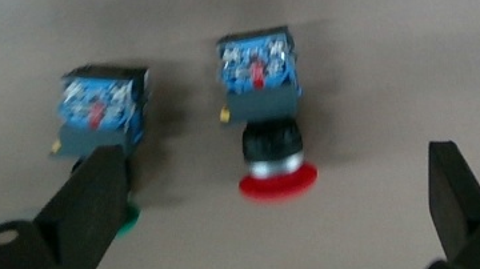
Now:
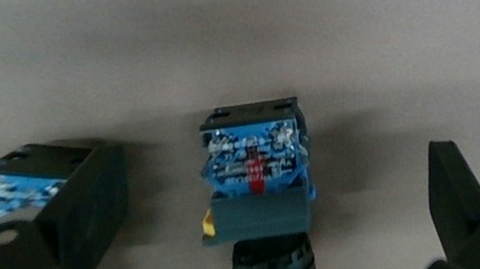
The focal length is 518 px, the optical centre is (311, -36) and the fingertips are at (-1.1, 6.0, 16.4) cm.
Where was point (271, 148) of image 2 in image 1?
[268, 57]
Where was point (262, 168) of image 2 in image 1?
[261, 71]
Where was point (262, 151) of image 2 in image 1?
[261, 58]
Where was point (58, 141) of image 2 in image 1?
[110, 62]
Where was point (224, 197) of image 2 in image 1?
[235, 93]
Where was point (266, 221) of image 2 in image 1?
[265, 108]
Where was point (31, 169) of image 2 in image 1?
[96, 75]
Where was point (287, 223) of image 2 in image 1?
[280, 108]
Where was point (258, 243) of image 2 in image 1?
[260, 122]
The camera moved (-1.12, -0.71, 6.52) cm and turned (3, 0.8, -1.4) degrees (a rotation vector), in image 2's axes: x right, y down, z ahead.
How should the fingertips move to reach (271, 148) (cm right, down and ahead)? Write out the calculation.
Match in image 1: (268, 57)
Lens distortion: small
Corrected for the turn = (268, 57) rotated by (-3, -0.8, 1.4) degrees = (258, 84)
Parallax in y = 84 - 148 = -64 px
Pixels from centre = 84 - (-36) = 120 px
Depth = (focal length * move down - pixels from centre * move ahead) / parallax = (518 * (-0.71) - 120 * 6.52) / (-64) = (-367.78 - 782.4) / (-64) = -1150.18 / (-64) = 18.0 cm
Right of the camera = (x - centre x) * depth / focal length = (271 - 311) * 18.0 / 518 = -1.4 cm
Down from the camera = (y - centre y) * depth / focal length = (148 - (-36)) * 18.0 / 518 = 6.4 cm
From the fingertips = (right, down, depth) - fingertips = (-1.4, 6.4, 18.0) - (-1.1, 6.0, 16.4) = (-0.3, 0.4, 1.6) cm
Is that point where the fingertips would close? no
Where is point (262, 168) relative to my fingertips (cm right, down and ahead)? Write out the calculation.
Match in image 1: (261, 71)
Lens distortion: small
Corrected for the turn = (261, 71) rotated by (-3, -0.8, 1.4) degrees = (250, 98)
Parallax in y = 98 - 168 = -70 px
Pixels from centre = 98 - (-36) = 134 px
Depth = (focal length * move down - pixels from centre * move ahead) / parallax = (518 * (-0.71) - 134 * 6.52) / (-70) = (-367.78 - 873.68) / (-70) = -1241.46 / (-70) = 17.7 cm
Right of the camera = (x - centre x) * depth / focal length = (262 - 311) * 17.7 / 518 = -1.7 cm
Down from the camera = (y - centre y) * depth / focal length = (168 - (-36)) * 17.7 / 518 = 7.0 cm
From the fingertips = (right, down, depth) - fingertips = (-1.7, 7.0, 17.7) - (-1.1, 6.0, 16.4) = (-0.6, 1.0, 1.3) cm
Is that point where the fingertips would close? maybe
